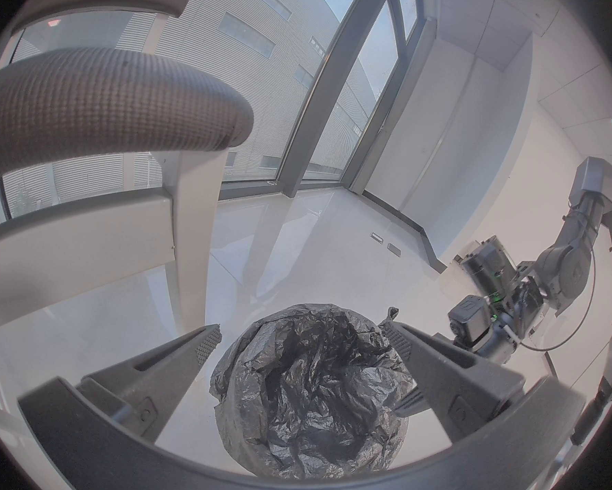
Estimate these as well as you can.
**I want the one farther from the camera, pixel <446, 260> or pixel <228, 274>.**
The farther one is pixel <446, 260>.

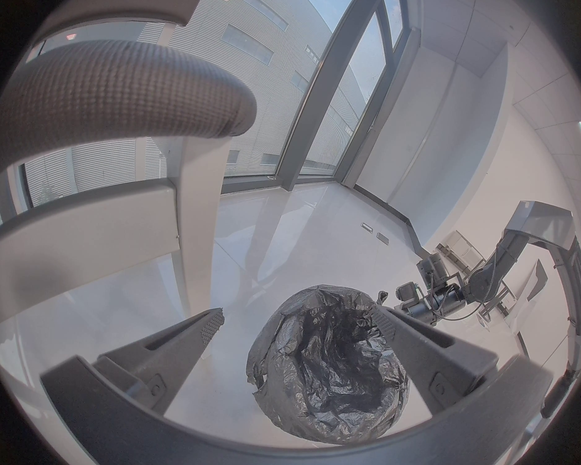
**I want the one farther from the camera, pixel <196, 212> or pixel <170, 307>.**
The farther one is pixel <170, 307>.

